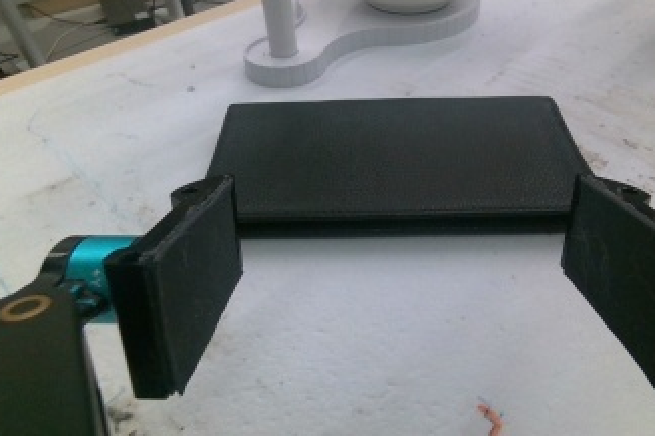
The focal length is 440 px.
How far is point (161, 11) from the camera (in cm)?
191.1
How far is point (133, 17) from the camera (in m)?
1.866
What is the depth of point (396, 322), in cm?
17.2
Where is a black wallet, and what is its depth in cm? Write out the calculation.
Pixel: (380, 165)
Endpoints: (209, 169), (583, 162)
Apparent size = sqrt((583 - 209)**2 + (169 - 162)**2) = 374 px
Physical size ~ 18.6 cm
Distance = focal length * physical size / apparent size = 440 * 18.6 / 374 = 21.9 cm
